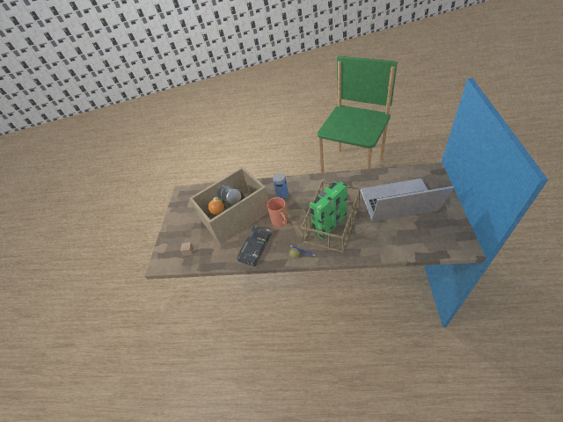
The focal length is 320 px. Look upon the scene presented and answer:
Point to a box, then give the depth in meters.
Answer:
(329, 207), 1.315 meters

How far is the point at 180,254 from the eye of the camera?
1.479 meters

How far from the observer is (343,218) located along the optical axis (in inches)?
58.15

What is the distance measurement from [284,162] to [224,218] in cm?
159.7

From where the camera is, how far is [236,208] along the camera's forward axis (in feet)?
4.615

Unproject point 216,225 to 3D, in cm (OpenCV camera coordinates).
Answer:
(-28.4, 6.4, 139.1)

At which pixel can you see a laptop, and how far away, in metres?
(403,201), 1.312 metres

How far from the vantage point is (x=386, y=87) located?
2.239m

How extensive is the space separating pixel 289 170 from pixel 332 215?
1492 mm

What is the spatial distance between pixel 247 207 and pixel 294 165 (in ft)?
4.835

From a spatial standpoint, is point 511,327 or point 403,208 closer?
point 403,208

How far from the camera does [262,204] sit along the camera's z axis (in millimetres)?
1502

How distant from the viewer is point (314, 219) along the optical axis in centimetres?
135.7

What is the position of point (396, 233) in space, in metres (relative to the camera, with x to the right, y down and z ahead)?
(0.503, 0.098, 1.387)

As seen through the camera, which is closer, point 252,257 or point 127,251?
point 252,257

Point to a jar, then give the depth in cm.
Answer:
[281, 185], 154.2 cm

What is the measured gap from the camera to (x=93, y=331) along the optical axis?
2076 millimetres

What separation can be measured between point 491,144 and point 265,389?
1.584 m

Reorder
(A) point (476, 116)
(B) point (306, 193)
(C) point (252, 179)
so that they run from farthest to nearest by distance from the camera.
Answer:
(B) point (306, 193)
(C) point (252, 179)
(A) point (476, 116)

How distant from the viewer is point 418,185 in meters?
1.531
